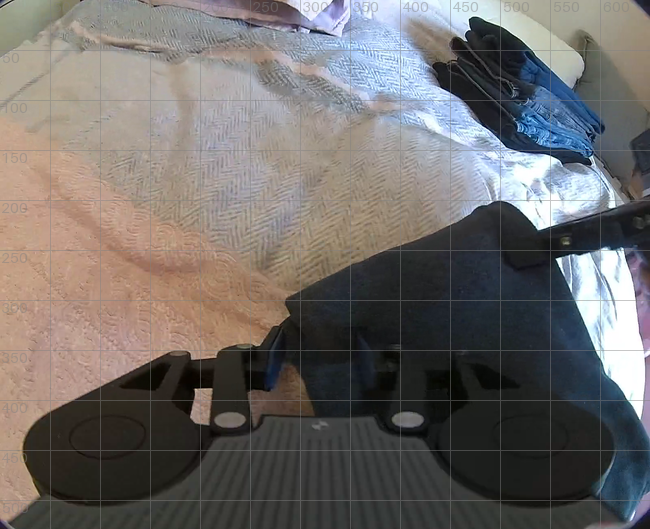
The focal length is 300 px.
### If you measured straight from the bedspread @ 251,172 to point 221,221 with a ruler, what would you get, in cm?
The actual distance between the bedspread @ 251,172 and point 221,221 is close to 4.9 centimetres.

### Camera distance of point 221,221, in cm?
The distance between the lens and point 221,221 is 19.5 centimetres.

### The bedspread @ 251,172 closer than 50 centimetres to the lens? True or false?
true

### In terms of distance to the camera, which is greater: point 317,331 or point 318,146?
Of point 317,331 and point 318,146, the camera is farther from point 318,146.

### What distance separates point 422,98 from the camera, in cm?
The distance between the lens and point 422,98 is 34.5 centimetres.

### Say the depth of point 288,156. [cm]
Point 288,156 lies at roughly 23.5 centimetres from the camera.

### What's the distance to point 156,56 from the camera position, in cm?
The camera is separated from point 156,56 by 28.5 centimetres.

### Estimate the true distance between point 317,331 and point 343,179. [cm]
Measured in 3D, the distance from point 317,331 to point 343,179 is 14.2 centimetres.

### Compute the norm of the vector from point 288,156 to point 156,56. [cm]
The Euclidean distance from point 288,156 to point 156,56 measures 28.2 centimetres.

